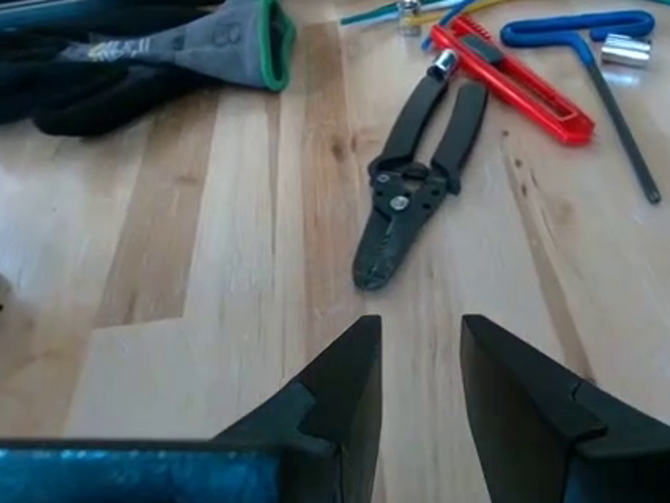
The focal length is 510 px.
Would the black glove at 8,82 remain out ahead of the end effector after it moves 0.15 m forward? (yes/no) yes
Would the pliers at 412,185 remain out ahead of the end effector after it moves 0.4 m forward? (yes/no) no
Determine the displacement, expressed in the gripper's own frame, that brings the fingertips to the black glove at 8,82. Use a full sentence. In the end effector's own frame, reaching the black glove at 8,82 takes a move of 25.7 cm left, 4.5 cm up and 25.3 cm forward.
